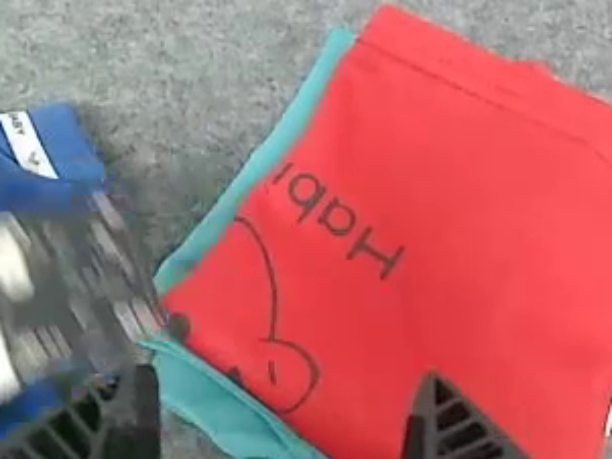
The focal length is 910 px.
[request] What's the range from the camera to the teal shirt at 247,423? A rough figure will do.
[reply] I'd say 0.30 m.
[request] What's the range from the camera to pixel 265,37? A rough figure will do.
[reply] I'd say 0.40 m.
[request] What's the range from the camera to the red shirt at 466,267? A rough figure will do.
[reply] I'd say 0.33 m.
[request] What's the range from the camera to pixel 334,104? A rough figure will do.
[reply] I'd say 0.35 m.
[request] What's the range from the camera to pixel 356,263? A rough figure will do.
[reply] I'd say 0.33 m.
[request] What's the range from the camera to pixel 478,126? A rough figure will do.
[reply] I'd say 0.35 m.
